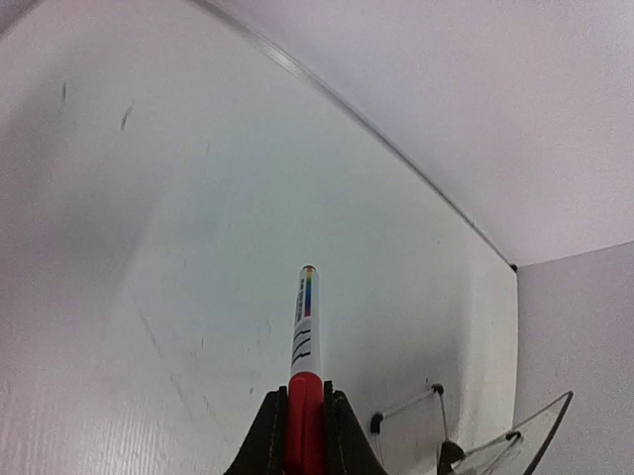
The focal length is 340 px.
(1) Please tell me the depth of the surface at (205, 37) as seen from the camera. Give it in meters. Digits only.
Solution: 0.324
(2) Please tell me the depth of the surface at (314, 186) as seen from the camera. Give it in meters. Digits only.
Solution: 0.379
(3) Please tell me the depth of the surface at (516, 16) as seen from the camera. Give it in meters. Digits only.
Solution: 0.298
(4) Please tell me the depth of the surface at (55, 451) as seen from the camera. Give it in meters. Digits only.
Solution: 0.153
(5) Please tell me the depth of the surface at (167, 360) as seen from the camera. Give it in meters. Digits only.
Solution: 0.231
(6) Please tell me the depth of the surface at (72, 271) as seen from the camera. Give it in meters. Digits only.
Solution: 0.200
